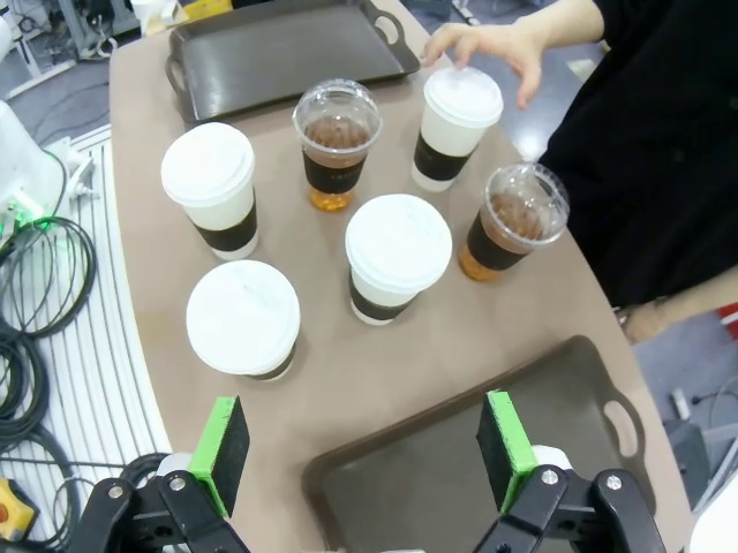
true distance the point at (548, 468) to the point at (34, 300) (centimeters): 80
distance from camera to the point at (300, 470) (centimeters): 42
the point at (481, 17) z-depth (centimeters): 216
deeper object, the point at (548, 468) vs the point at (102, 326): point at (102, 326)
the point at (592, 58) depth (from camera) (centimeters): 217
